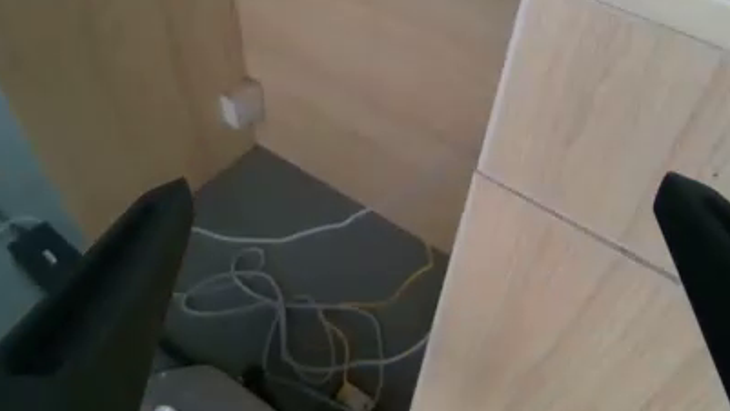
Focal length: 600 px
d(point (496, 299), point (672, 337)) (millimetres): 136
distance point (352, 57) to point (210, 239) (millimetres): 514
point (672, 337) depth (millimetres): 371
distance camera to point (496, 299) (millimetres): 471
